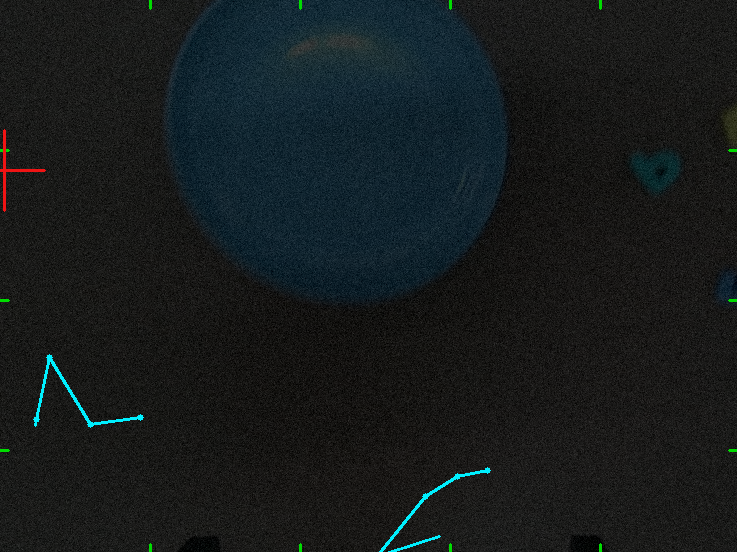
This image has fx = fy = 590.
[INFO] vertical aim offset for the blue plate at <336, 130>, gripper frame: 16 cm up
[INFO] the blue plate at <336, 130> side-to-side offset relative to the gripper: 5 cm to the left
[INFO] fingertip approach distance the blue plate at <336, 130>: 21 cm
